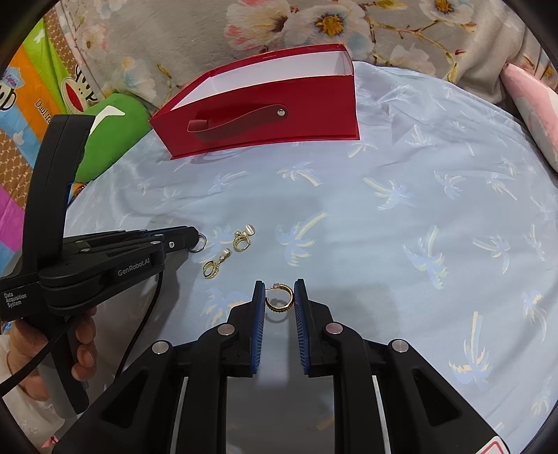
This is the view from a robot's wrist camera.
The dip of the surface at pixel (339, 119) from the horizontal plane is 82°.
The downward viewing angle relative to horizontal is 48°.
